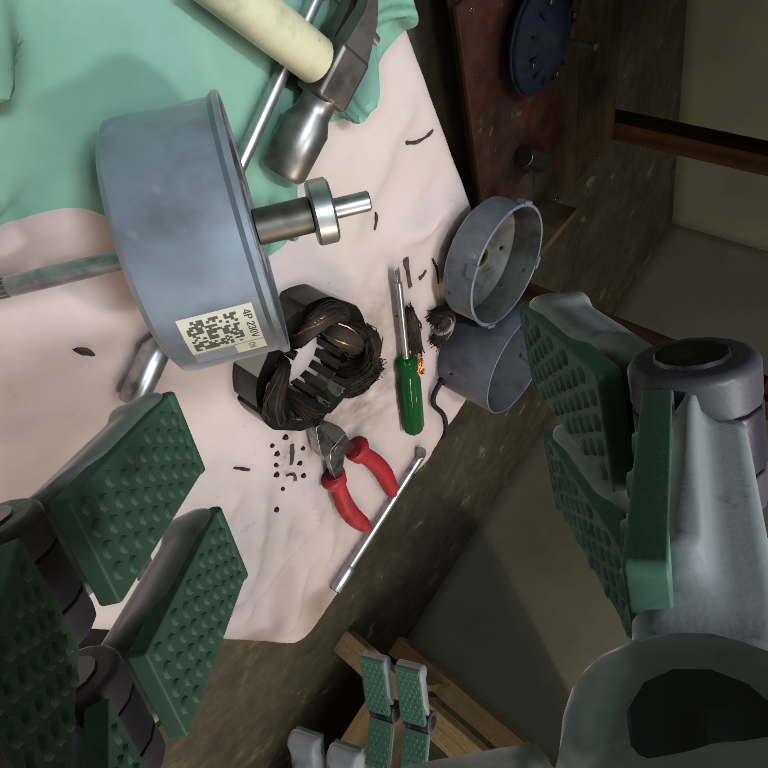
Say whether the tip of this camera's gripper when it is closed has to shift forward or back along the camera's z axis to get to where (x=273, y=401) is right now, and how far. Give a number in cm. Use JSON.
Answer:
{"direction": "forward", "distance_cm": 23.4}

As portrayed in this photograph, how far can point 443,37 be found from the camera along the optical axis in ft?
3.461

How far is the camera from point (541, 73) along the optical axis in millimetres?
991

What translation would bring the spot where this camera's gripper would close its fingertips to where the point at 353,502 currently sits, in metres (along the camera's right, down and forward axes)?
(-0.024, 0.085, 0.413)

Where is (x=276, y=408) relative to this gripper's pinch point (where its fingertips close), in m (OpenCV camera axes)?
(-0.061, -0.005, 0.236)

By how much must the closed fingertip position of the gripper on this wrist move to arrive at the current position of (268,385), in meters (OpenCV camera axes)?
(-0.065, -0.019, 0.233)

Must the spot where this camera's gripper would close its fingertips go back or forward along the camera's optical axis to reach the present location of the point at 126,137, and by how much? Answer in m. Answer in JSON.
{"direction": "forward", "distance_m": 0.080}

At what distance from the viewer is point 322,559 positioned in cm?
56.8

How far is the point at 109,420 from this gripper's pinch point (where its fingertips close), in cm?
5.5

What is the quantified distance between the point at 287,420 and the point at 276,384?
0.095 feet

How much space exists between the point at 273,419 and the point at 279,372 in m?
0.031

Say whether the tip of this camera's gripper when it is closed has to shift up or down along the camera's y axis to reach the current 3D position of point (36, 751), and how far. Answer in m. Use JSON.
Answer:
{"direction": "down", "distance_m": 0.017}

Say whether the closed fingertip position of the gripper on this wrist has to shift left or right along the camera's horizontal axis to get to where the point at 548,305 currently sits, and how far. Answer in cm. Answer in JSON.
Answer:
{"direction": "right", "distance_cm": 3.4}

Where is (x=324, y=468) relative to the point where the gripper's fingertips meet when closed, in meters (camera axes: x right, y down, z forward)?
(-0.047, 0.051, 0.380)

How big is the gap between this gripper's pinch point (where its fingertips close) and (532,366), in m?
0.041

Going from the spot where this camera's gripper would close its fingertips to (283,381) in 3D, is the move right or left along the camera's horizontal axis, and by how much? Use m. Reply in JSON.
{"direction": "left", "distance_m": 0.056}

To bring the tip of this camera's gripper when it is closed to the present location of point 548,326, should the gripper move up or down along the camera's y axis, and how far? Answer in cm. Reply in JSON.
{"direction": "up", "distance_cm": 3.0}

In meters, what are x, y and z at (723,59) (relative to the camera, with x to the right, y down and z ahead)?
(1.020, -0.975, 1.842)

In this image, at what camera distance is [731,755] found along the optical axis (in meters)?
0.032
